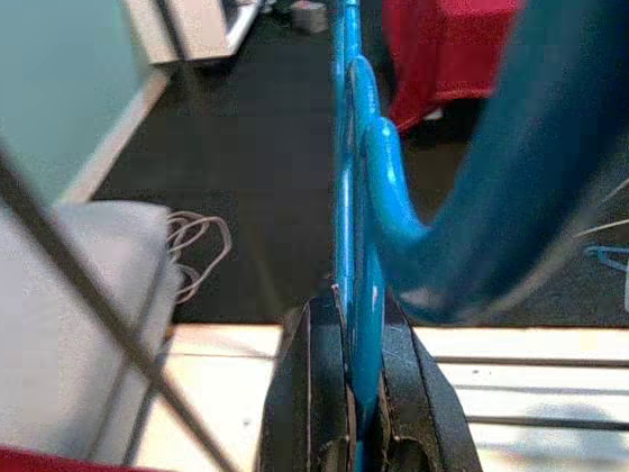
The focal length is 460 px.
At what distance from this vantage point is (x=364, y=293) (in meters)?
0.07

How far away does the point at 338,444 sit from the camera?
0.211 feet

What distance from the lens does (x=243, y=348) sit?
0.98m

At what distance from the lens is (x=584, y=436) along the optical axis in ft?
2.64

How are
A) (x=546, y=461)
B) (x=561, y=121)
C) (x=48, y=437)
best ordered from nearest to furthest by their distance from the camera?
(x=561, y=121) → (x=48, y=437) → (x=546, y=461)

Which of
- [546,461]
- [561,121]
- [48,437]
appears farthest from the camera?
[546,461]

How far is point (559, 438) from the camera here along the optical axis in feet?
2.64

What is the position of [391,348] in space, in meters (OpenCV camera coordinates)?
(0.013, 0.019, 0.078)

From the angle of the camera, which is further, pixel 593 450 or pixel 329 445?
pixel 593 450

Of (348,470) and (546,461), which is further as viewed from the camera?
(546,461)

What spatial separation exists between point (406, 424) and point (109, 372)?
671 mm

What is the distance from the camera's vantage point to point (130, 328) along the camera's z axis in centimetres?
33.0

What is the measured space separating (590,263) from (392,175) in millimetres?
1156

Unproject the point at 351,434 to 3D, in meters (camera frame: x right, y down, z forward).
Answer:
(0.005, 0.028, 0.066)

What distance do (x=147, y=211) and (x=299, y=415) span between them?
83.8 centimetres

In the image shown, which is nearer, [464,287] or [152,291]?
[464,287]

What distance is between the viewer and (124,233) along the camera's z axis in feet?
2.59

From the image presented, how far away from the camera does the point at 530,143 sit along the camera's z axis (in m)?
0.06

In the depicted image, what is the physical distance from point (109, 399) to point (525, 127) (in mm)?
721

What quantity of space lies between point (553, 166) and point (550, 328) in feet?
3.35

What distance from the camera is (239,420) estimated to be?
2.842 feet

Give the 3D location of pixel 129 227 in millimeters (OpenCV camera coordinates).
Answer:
(-325, -15, 801)

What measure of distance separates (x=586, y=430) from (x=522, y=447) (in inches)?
4.71
